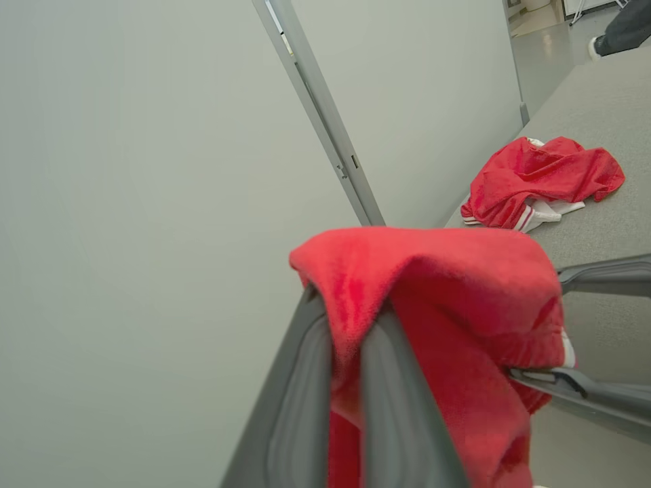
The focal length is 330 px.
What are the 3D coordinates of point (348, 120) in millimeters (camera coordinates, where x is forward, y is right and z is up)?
(810, 56, 299)

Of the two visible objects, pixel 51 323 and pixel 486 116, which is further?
pixel 486 116

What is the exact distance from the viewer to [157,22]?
53.6cm

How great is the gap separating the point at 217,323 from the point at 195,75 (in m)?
0.471

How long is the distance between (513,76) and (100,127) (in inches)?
54.08

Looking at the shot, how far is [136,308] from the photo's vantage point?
591 mm

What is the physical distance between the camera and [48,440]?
0.525 m

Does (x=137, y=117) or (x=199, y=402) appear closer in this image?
(x=137, y=117)

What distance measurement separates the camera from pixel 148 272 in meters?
0.595

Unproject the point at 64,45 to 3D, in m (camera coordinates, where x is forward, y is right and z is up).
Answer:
(0.465, -0.369, 0.282)

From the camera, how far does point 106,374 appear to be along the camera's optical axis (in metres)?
0.570

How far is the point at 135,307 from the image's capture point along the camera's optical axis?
589 mm

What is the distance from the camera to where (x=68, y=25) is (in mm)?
464

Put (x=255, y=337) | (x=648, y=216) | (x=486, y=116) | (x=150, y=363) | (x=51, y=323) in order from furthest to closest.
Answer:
(x=486, y=116)
(x=255, y=337)
(x=150, y=363)
(x=51, y=323)
(x=648, y=216)

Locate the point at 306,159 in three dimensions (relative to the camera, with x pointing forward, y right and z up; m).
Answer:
(0.763, -0.043, 0.193)

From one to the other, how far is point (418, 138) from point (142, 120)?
72.2 centimetres

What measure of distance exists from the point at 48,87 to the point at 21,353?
400mm

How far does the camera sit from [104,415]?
574 millimetres

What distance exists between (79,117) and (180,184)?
173 millimetres

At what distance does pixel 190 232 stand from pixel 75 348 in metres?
0.270

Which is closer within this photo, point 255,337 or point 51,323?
point 51,323

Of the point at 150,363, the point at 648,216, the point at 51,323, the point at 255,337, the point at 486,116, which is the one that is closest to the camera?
the point at 648,216

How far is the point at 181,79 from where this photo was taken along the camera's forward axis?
574 millimetres
